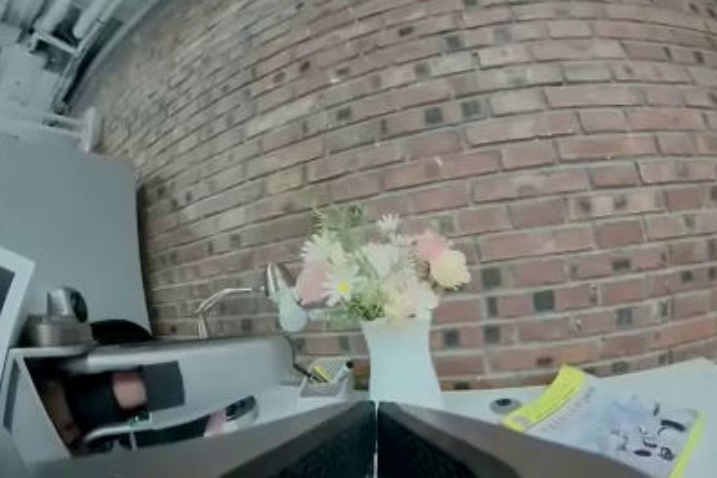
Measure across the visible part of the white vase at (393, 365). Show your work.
True span: about 6.4 cm
Opposite edges: (371, 368), (432, 362)
Apparent span = sqrt((432 - 371)^2 + (368 - 362)^2) = 61 px
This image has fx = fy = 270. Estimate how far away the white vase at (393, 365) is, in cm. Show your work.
Distance from the camera = focal length * true span / apparent span = 270 * 6.4 / 61 = 28.3 cm
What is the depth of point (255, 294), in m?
0.682
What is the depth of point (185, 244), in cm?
75.1
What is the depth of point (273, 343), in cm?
11.5
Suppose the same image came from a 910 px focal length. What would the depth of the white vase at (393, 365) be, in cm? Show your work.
Distance from the camera = focal length * true span / apparent span = 910 * 6.4 / 61 = 95.5 cm
